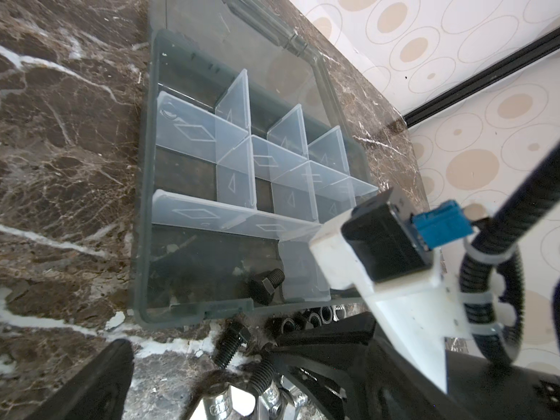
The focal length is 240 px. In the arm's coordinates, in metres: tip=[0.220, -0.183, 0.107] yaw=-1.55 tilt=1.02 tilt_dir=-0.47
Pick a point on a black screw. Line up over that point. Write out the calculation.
Black screw: pixel (238, 336)
Going straight down, the gripper lands at: (155, 342)
Offset right in the image ≈ 0.061 m
Offset up in the image ≈ 0.002 m
Image right, in the arm's axes = (cos(yaw), sin(yaw)) = (cos(-1.55), sin(-1.55)) = (0.021, -1.000)
Image up, in the arm's axes = (-sin(yaw), cos(yaw)) = (1.000, 0.021)
Move = offset right × image right + offset up × image up = 0.061 × (0.021, -1.000) + 0.002 × (1.000, 0.021) = (0.003, -0.061) m
Target = tip + move = (0.220, -0.183) + (0.003, -0.061) = (0.223, -0.244) m
Length of the move = √(0.003² + (-0.061)²) = 0.061 m
Lined up before the move (within 0.02 m)? 0.061 ≥ 0.02, so no
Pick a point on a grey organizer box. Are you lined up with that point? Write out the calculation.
Grey organizer box: pixel (233, 151)
Going straight down, the gripper lands at: (155, 342)
Offset right in the image ≈ 0.036 m
Offset up in the image ≈ 0.139 m
Image right, in the arm's axes = (cos(yaw), sin(yaw)) = (cos(-1.55), sin(-1.55)) = (0.021, -1.000)
Image up, in the arm's axes = (-sin(yaw), cos(yaw)) = (1.000, 0.021)
Move = offset right × image right + offset up × image up = 0.036 × (0.021, -1.000) + 0.139 × (1.000, 0.021) = (0.140, -0.033) m
Target = tip + move = (0.220, -0.183) + (0.140, -0.033) = (0.360, -0.216) m
Length of the move = √(0.140² + (-0.033)²) = 0.144 m
Lined up (within 0.02 m)? 0.144 ≥ 0.02, so no
